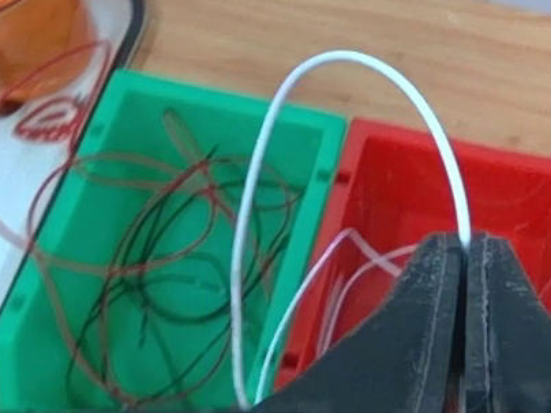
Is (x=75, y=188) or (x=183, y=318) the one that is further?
(x=183, y=318)

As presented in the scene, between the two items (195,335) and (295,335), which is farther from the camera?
(195,335)

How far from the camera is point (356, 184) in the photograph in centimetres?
42.5

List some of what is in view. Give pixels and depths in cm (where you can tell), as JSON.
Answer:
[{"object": "red bin", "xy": [531, 209], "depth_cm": 44.1}, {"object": "white cable", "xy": [243, 226]}, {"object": "green bin", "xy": [38, 307], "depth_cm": 42.0}]

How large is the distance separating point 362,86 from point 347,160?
12.1 cm

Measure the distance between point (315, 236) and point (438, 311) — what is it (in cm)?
30.9

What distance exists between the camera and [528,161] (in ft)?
1.347

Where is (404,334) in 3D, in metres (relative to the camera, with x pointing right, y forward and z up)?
(0.015, 0.099, -0.014)

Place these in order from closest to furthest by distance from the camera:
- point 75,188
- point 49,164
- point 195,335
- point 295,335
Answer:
1. point 295,335
2. point 75,188
3. point 195,335
4. point 49,164

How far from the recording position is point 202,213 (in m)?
0.495

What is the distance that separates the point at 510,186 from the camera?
42.6 centimetres

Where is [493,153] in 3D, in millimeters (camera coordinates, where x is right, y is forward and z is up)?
(105, 415, 25)

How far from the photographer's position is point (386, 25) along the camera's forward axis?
54.8 cm

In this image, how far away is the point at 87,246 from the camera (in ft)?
1.470

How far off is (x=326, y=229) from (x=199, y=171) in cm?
10.5

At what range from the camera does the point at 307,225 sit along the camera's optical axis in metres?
0.415

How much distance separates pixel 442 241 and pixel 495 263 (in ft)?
0.054

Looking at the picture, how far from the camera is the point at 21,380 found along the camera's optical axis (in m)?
0.414
